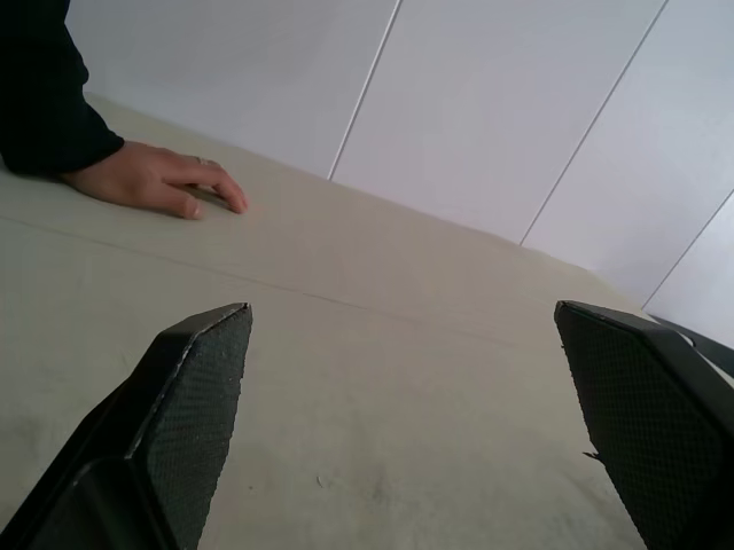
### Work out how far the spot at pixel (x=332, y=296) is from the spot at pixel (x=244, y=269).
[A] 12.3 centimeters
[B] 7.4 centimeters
[B]

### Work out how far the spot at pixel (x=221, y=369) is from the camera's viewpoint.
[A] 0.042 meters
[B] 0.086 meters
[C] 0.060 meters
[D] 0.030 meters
[B]

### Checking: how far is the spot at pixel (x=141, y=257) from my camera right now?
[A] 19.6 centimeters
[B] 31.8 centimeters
[B]

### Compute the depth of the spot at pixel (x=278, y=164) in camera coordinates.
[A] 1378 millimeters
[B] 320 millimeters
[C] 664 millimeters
[C]

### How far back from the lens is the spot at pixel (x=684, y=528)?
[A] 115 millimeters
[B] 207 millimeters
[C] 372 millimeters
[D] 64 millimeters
[D]

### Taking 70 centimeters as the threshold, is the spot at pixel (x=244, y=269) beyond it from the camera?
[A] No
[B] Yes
[A]

